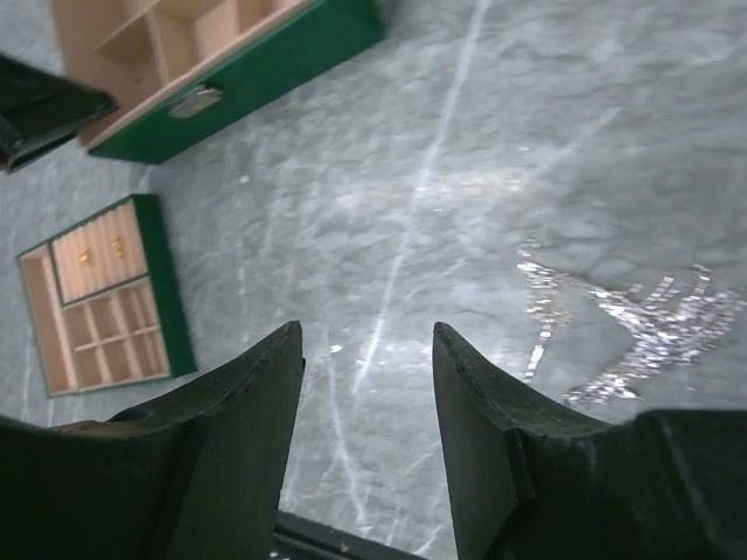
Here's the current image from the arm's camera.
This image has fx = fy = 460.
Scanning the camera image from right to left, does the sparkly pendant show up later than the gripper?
No
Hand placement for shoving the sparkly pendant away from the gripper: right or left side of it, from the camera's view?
Left
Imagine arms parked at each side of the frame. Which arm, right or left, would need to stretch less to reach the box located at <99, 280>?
Left
